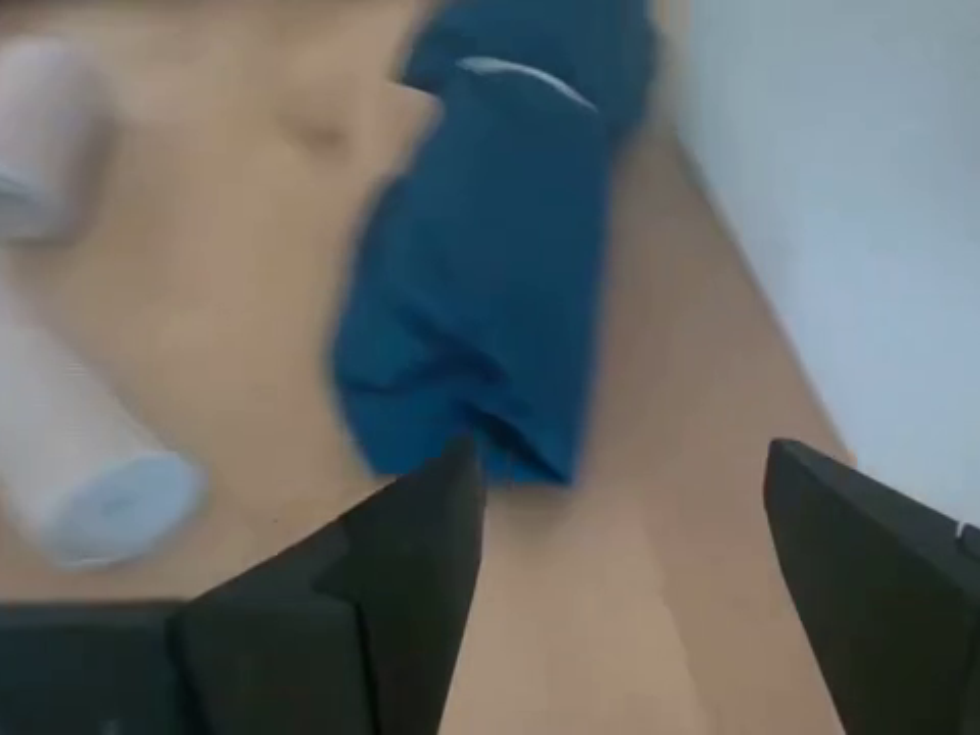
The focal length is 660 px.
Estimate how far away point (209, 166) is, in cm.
35.1
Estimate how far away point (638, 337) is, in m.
0.294
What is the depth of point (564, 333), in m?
0.232
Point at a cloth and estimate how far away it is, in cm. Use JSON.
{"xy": [464, 335], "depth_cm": 20.8}
